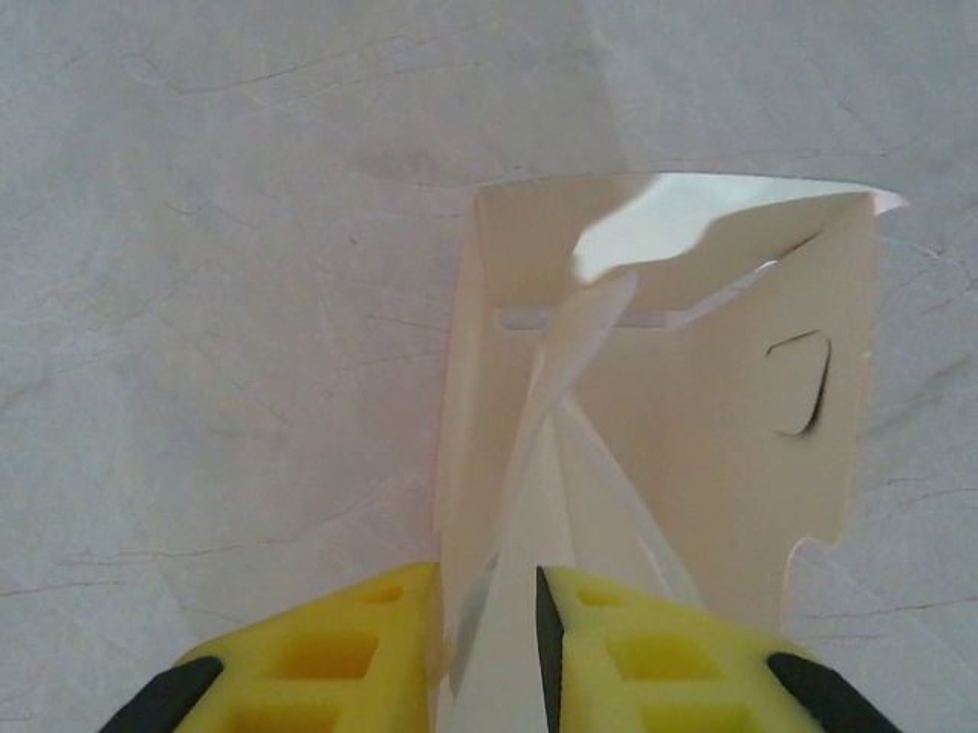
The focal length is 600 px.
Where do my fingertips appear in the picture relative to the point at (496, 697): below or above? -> above
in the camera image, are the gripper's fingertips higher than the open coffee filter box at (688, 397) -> no
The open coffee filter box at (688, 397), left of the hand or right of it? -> right
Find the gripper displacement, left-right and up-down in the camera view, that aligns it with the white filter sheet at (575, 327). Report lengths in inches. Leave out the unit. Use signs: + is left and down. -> -1.0, -0.2
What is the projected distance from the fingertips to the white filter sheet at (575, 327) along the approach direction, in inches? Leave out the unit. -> 3.7
